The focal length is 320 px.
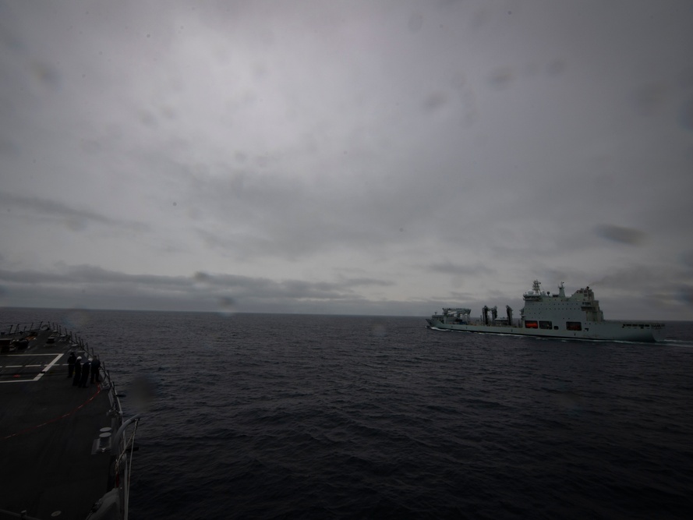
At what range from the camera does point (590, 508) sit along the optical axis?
13.4 metres

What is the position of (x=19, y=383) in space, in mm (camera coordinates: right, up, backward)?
(-21463, -8204, -20287)

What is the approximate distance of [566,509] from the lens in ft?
43.7

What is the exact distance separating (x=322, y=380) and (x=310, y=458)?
1832cm

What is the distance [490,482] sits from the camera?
50.2ft

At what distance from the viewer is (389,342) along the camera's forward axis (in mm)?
79927

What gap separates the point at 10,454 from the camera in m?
11.4

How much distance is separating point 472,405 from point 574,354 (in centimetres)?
4370

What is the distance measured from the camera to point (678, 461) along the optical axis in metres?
17.8

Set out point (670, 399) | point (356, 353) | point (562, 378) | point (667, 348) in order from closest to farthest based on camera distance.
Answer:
point (670, 399), point (562, 378), point (356, 353), point (667, 348)

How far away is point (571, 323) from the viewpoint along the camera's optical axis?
81.0 m

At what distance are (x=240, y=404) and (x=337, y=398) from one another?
27.4 ft

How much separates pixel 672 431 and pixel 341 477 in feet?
77.2

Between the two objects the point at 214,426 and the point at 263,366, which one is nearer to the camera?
the point at 214,426

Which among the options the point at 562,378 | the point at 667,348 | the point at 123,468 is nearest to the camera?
the point at 123,468

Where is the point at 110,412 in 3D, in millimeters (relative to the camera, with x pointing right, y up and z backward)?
(-11717, -7634, -15435)

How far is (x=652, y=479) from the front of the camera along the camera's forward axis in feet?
52.3

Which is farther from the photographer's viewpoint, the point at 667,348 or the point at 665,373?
the point at 667,348

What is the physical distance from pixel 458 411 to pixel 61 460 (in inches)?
970

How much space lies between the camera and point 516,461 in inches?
685

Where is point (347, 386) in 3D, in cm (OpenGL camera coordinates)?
(4, -1337, -3301)

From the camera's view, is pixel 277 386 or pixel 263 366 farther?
pixel 263 366

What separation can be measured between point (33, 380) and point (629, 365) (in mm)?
69302
